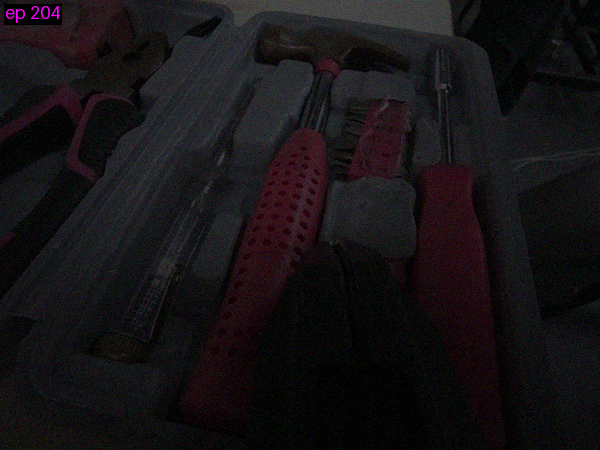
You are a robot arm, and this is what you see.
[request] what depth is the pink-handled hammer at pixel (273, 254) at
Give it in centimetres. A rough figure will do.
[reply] 10 cm from the camera.
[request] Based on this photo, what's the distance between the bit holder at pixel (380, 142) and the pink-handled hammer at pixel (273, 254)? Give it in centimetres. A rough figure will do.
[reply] Somewhere around 6 cm.
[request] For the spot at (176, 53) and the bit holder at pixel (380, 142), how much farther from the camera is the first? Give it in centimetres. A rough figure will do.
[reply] It's 3 cm deeper.
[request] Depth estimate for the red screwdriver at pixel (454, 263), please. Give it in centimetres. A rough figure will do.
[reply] Approximately 10 cm.
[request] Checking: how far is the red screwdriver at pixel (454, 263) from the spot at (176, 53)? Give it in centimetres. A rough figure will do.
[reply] The distance is about 15 cm.
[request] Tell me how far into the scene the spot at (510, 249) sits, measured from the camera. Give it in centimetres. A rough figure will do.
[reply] Estimated at 11 cm.
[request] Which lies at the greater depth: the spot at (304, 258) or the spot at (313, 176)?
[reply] That's the spot at (313, 176).
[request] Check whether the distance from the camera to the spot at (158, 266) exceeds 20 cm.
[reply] No.
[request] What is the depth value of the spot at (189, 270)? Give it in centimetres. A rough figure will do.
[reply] Depth: 11 cm.
